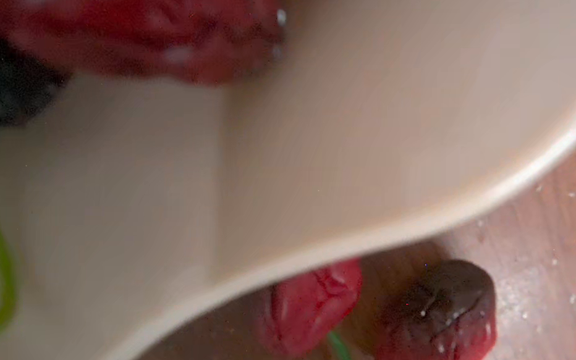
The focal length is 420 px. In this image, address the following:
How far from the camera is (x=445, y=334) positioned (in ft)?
0.277

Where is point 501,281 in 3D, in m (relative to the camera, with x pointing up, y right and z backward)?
(-0.025, 0.058, -0.101)

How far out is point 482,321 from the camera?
8.4cm

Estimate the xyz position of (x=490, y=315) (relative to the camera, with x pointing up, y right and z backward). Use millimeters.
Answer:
(-29, 47, -86)

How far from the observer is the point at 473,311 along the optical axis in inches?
3.34

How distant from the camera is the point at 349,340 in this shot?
0.102 metres

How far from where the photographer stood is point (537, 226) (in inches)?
3.95

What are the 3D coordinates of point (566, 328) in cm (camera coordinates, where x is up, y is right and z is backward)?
(-3.9, 8.0, -10.1)

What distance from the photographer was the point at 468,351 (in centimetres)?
8.3

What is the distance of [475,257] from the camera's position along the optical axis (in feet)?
0.331

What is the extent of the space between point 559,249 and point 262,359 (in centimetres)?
8.4

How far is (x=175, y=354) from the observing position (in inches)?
4.06

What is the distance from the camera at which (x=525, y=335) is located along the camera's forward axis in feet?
0.333
